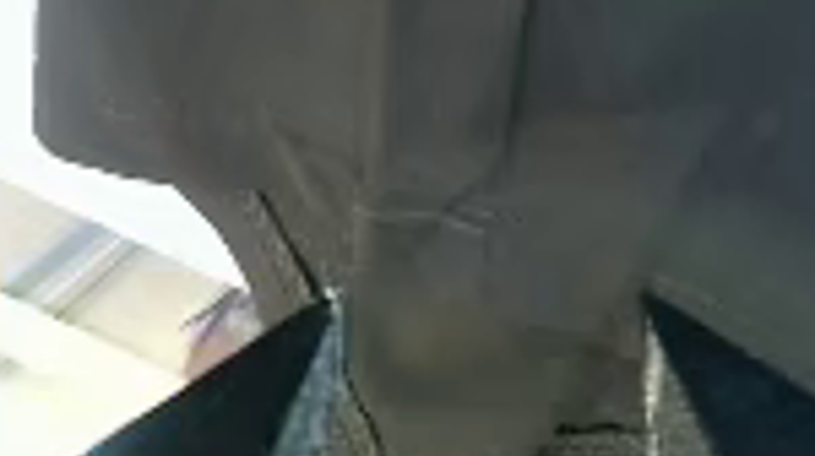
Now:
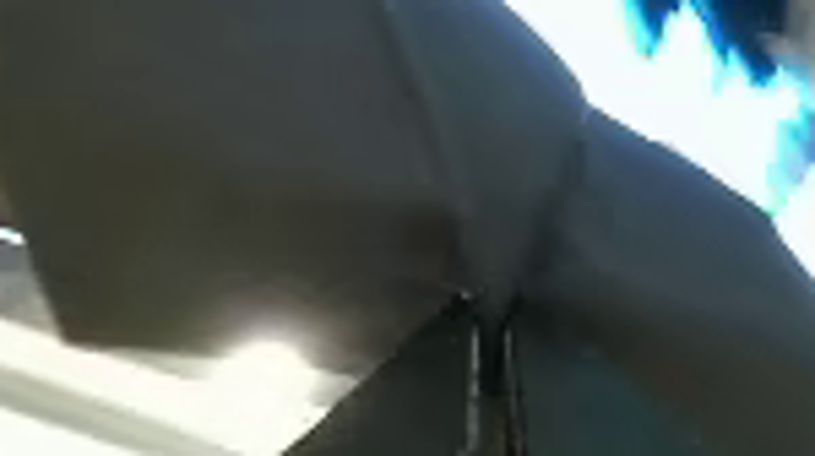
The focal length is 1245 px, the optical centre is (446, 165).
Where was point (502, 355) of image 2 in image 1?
on the gripper
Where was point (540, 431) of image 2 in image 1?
on the gripper
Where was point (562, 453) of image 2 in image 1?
on the gripper
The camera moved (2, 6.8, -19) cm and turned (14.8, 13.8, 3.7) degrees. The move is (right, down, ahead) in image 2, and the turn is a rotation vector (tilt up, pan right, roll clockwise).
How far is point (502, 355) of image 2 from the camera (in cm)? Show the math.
In image 1: it moves with the camera, so can't triangulate
Depth: about 14.7 cm
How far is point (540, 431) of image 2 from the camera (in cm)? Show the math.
In image 1: it moves with the camera, so can't triangulate
Depth: about 12.5 cm
